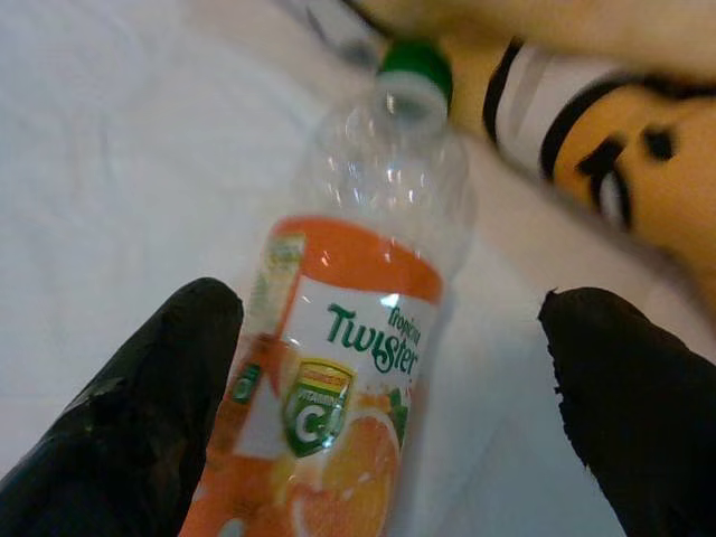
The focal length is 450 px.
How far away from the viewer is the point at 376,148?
0.155m

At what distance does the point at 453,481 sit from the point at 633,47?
5.17 inches

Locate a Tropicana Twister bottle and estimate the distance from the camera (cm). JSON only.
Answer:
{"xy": [348, 370], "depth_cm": 11.0}

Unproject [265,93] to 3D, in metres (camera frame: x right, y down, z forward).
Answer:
(-0.038, -0.075, 0.199)

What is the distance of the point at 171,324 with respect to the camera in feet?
0.247

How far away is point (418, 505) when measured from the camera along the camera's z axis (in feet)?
0.447

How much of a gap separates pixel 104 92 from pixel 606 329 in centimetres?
22.1

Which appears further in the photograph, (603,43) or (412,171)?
(412,171)

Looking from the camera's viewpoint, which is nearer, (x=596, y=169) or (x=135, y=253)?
(x=596, y=169)

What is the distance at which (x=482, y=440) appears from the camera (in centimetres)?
14.2

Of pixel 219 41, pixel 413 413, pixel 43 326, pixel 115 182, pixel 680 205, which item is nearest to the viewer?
pixel 680 205

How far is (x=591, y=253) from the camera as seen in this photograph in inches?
6.08

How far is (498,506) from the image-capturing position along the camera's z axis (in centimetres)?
13.6

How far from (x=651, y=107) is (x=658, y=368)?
0.087 meters

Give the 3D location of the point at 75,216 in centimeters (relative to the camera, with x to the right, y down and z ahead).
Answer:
(-11.0, -2.1, 18.4)

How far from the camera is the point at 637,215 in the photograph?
0.128 m

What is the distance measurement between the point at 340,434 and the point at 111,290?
111 millimetres

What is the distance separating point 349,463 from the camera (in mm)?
104
